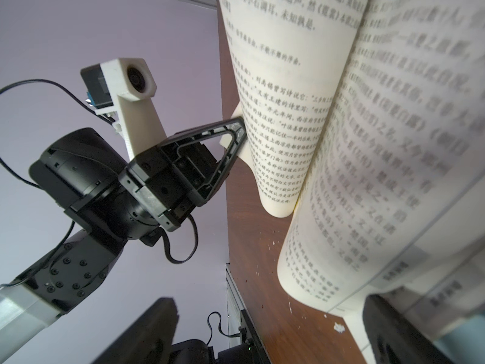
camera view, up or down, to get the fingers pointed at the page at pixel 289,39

Up

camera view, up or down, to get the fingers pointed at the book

Up

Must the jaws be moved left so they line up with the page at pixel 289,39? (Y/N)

N

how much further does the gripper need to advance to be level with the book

0.012 m

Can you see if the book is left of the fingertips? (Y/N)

N

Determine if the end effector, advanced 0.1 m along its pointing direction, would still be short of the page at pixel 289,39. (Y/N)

N

